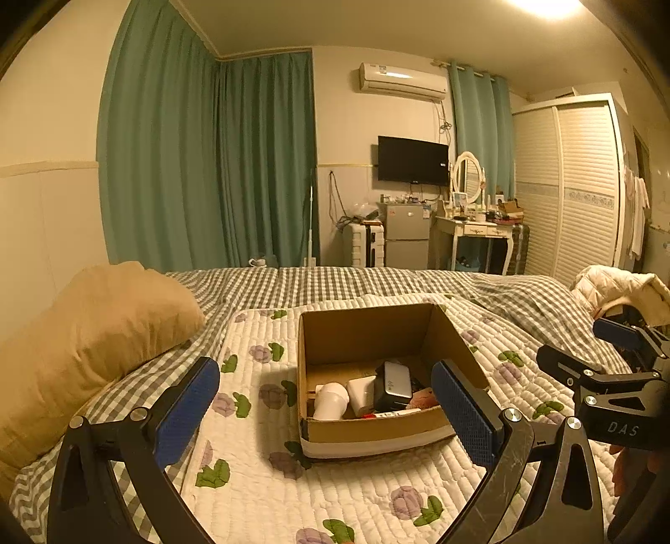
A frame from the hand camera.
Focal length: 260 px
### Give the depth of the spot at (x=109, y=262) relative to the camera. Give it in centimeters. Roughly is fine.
79 centimeters

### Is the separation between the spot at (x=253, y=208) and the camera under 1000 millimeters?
no

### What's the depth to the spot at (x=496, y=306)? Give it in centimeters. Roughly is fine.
46 centimeters

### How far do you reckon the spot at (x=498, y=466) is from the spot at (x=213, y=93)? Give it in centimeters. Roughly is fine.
280 centimeters

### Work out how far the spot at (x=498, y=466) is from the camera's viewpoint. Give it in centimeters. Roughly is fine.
4 centimeters

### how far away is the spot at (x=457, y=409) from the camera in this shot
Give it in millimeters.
81 millimeters

